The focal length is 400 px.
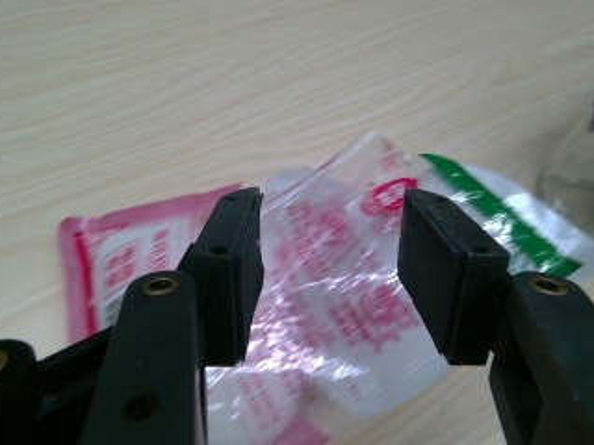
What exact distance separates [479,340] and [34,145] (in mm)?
299

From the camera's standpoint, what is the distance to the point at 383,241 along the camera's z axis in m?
0.18

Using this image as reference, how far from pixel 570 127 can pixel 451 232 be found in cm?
31.2

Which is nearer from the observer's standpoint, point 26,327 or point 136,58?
point 26,327

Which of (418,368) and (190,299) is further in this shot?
(418,368)

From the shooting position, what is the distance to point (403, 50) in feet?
1.21

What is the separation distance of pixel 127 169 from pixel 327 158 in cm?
13.5

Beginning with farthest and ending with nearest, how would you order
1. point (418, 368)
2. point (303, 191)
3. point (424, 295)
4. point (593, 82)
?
point (593, 82), point (303, 191), point (418, 368), point (424, 295)

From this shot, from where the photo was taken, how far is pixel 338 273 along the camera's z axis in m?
0.17

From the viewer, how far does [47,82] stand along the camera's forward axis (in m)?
0.31

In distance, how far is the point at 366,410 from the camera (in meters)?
0.15

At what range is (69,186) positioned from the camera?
0.26 metres

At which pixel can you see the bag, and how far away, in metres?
(336, 297), 0.171 metres

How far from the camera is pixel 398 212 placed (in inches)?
7.23

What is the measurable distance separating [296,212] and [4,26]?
1.145 ft

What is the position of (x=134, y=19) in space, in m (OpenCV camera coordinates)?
(-0.149, -0.187, 0.372)

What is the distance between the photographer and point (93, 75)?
1.055ft

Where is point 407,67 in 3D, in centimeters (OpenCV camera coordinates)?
(9.8, -13.7, 35.3)
